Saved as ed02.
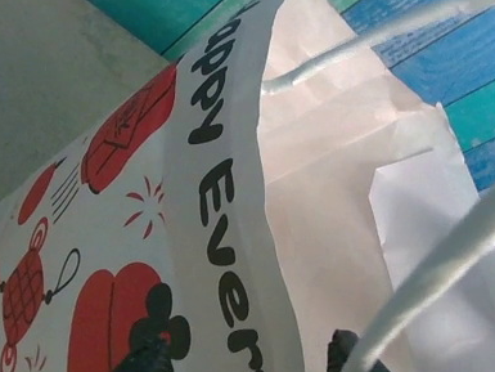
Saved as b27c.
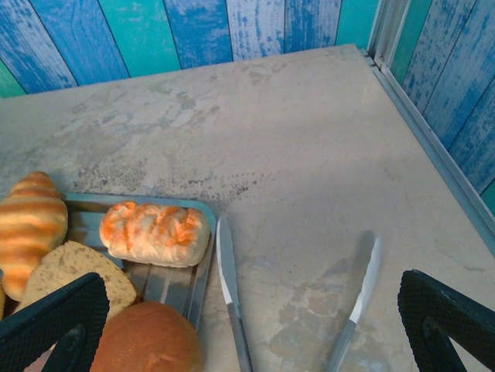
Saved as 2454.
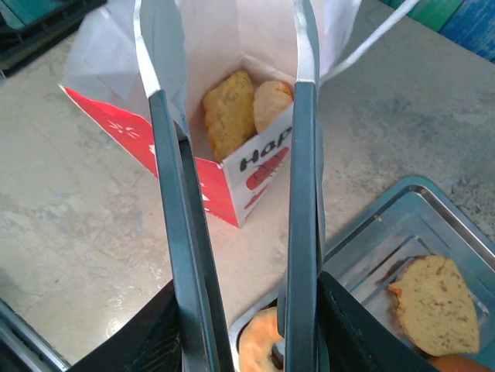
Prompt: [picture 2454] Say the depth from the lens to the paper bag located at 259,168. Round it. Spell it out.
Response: Twenty-one centimetres.

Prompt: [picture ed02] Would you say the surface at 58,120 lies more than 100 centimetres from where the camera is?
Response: No.

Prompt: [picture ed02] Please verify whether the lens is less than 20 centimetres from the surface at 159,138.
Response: Yes.

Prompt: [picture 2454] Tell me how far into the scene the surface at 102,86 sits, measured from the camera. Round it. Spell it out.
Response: Twenty centimetres.

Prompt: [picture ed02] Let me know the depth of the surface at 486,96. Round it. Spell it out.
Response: Sixty centimetres.

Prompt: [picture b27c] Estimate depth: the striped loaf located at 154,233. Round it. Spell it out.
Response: Twenty-nine centimetres.

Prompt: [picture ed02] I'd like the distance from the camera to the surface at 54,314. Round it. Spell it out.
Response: Eighteen centimetres.

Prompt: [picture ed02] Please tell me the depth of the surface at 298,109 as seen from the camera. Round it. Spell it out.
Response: Twenty-three centimetres.

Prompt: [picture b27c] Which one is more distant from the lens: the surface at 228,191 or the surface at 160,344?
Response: The surface at 228,191.

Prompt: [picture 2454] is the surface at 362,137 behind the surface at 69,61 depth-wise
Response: Yes.

